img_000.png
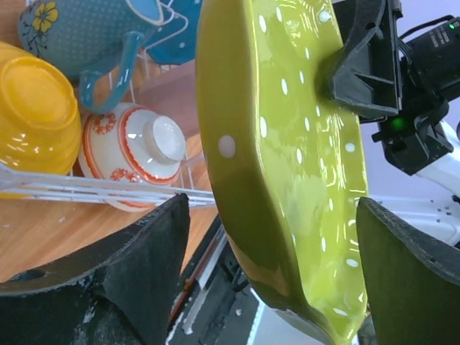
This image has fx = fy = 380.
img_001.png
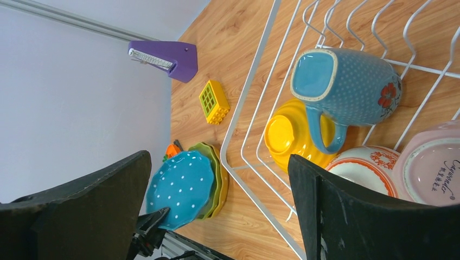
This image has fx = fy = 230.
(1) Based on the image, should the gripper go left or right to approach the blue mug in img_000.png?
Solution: left
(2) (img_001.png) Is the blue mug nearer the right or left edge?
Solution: right
